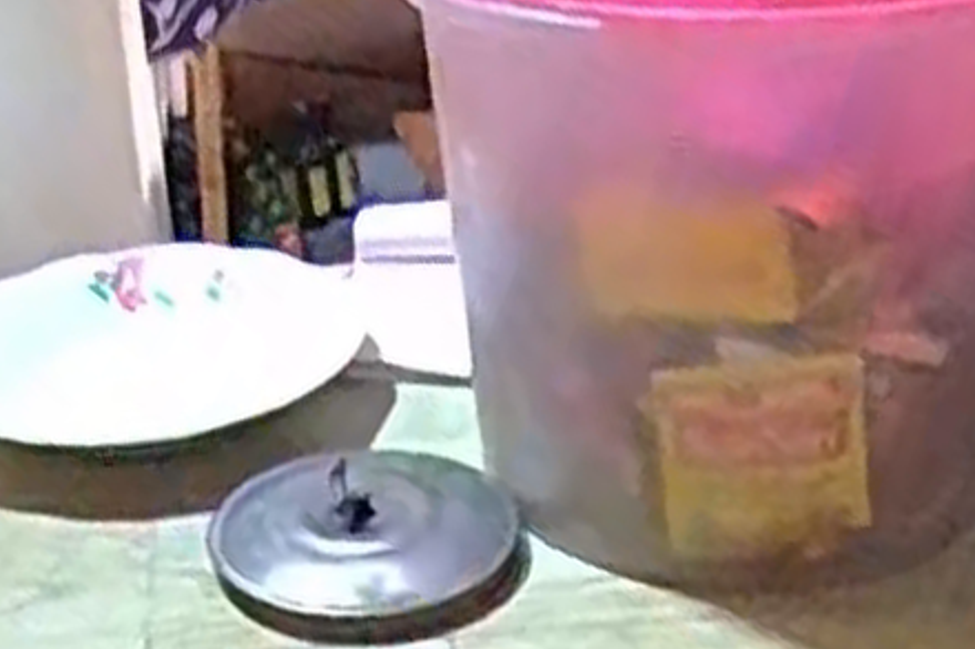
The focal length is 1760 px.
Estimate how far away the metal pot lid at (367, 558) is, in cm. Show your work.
Edges: (204, 541), (528, 541)
Real size: about 12.7 cm
Apparent size = 528 - 204 = 324 px
Depth = focal length * real size / apparent size = 1760 * 12.7 / 324 = 69.0 cm
